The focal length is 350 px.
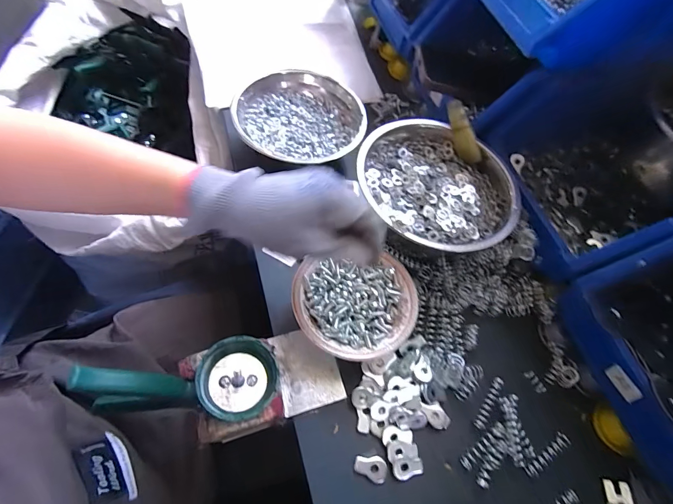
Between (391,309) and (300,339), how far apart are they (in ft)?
0.317

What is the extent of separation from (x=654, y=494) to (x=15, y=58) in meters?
0.950

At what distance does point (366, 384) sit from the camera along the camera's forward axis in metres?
0.340

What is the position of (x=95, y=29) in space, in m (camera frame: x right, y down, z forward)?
(-0.418, -0.386, 0.603)

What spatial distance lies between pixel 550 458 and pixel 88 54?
0.956 m

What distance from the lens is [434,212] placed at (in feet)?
1.241

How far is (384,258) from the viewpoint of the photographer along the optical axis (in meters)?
0.366

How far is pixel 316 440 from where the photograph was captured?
0.317m

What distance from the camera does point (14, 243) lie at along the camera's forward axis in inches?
26.40

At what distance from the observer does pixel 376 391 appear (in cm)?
33.8

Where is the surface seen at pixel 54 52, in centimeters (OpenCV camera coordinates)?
(-44.2, -31.3, 54.5)

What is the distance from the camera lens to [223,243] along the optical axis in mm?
664

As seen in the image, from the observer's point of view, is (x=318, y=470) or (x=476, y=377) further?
(x=476, y=377)

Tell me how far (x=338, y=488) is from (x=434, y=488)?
0.283ft

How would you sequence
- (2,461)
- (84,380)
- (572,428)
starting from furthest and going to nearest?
(572,428)
(84,380)
(2,461)

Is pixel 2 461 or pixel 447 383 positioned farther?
pixel 447 383

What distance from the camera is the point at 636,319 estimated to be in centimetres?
34.6

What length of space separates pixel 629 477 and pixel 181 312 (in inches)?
21.23

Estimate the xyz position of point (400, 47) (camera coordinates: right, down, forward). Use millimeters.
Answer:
(102, -331, 561)

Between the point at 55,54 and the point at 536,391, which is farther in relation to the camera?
the point at 55,54

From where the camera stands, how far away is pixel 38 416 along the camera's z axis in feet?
0.768

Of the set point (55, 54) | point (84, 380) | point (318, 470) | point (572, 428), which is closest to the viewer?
point (84, 380)

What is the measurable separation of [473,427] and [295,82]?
0.475 m
